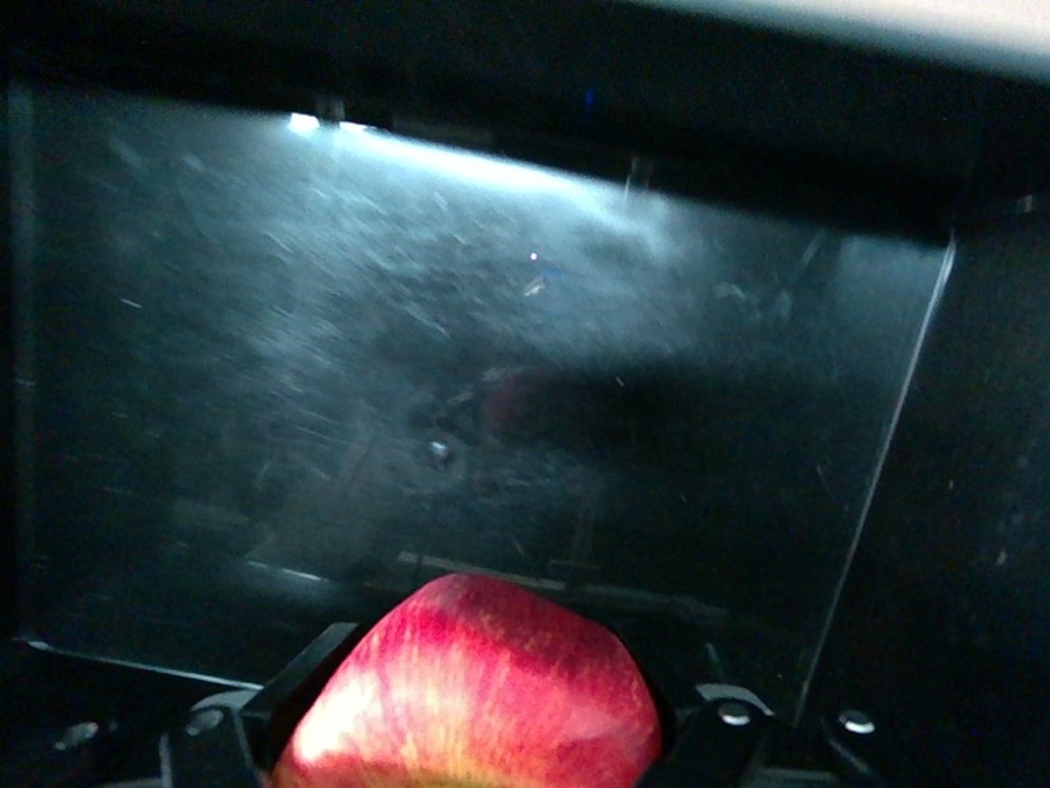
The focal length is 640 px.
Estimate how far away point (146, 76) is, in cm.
19.6
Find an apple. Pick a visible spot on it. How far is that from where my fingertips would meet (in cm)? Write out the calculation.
Where the fingertips would meet: at (490, 641), depth: about 16.4 cm
Apple: at (483, 685), depth: about 10.1 cm
Forward = object depth - fingertip depth = 10.1 - 16.4 = -6.3 cm
Right of the fingertips: about 0.3 cm
Down from the fingertips: about -1.7 cm
Straight-line distance = sqrt(forward^2 + right^2 + down^2) = sqrt((-6.3)^2 + 0.3^2 + (-1.7)^2) = 6.5 cm
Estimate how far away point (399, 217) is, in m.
0.203
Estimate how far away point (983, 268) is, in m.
0.186
